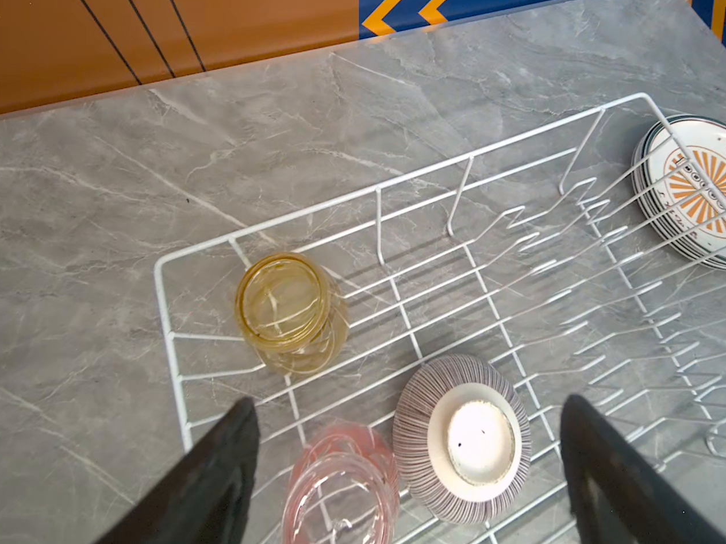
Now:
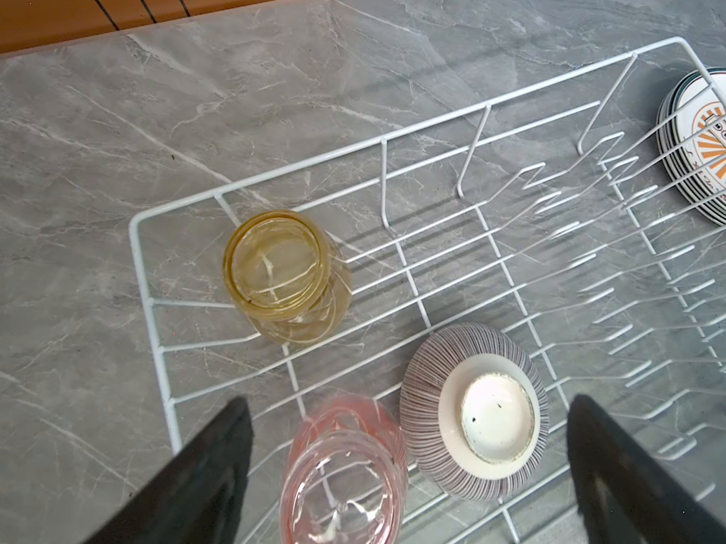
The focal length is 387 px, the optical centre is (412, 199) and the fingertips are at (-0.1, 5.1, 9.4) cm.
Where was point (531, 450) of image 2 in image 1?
[513, 473]
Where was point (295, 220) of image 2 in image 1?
[298, 261]
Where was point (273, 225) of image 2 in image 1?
[279, 266]
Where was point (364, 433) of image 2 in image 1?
[358, 456]
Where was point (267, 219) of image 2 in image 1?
[274, 261]
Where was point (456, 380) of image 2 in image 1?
[443, 407]
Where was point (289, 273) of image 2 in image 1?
[292, 308]
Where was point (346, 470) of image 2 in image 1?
[343, 493]
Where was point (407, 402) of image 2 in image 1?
[399, 429]
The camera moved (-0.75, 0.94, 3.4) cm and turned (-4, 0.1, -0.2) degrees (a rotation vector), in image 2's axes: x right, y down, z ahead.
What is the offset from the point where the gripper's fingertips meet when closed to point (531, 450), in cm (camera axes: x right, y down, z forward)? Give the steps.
Same point in image 1: (513, 473)
Lens distortion: small
Corrected for the turn = (513, 473) rotated by (4, -0.1, 0.2) degrees = (507, 435)
Shift in x = 507 - 531 = -24 px
Pixels from centre = 507 - 412 = 95 px
Depth = (focal length · move right - pixels from centre · move ahead) / shift = (387 · (-0.75) - 95 · 3.4) / (-24) = (-290.25 - 323) / (-24) = -613.25 / (-24) = 25.6 cm
Right of the camera ≈ 7.9 cm
Down from the camera ≈ 15.6 cm
Offset = (right, down, depth) - fingertips = (7.9, 15.6, 25.6) - (-0.1, 5.1, 9.4) = (8.0, 10.5, 16.2) cm
Between the fingers? no
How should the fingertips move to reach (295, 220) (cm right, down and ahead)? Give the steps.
Same point in image 1: (298, 261)
Lens distortion: small, but non-square pixels can throw off triangulation
Depth by eye ≈ 24.2 cm
Right of the camera = (x - centre x) · depth / focal length = (295 - 412) · 24.2 / 387 = -7.3 cm
Down from the camera = (y - centre y) · depth / focal length = (220 - 199) · 24.2 / 387 = 1.3 cm
Offset = (right, down, depth) - fingertips = (-7.3, 1.3, 24.2) - (-0.1, 5.1, 9.4) = (-7.2, -3.8, 14.8) cm
Between the fingers? no
